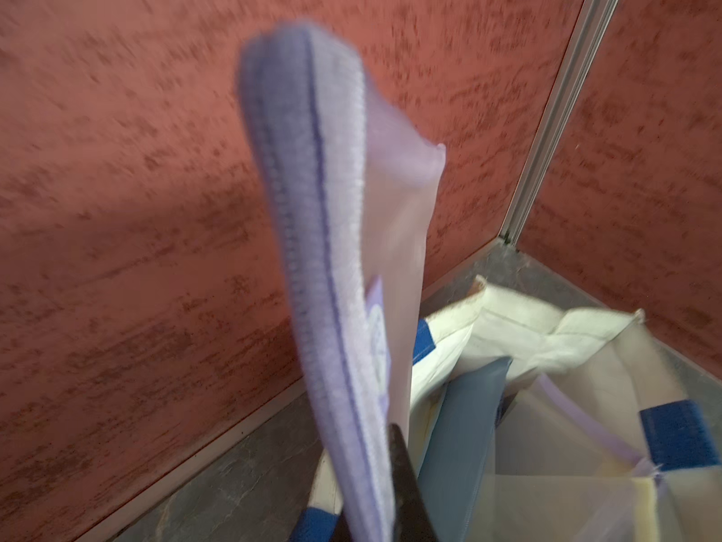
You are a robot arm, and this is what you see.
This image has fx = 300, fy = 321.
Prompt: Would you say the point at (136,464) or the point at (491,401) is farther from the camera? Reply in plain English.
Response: It would be the point at (136,464).

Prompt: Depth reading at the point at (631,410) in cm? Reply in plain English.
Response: It's 22.0 cm away.

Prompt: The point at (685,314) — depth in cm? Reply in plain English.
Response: I'd estimate 47.9 cm.

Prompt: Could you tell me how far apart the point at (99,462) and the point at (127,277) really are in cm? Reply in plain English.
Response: Approximately 21.1 cm.

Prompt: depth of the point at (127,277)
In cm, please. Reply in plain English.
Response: 23.1 cm.

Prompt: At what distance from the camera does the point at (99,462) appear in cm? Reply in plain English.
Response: The point at (99,462) sits about 31.8 cm away.

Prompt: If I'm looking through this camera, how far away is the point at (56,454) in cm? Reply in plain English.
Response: Maybe 28.1 cm.

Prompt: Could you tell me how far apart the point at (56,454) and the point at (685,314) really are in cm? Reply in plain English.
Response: roughly 84.2 cm

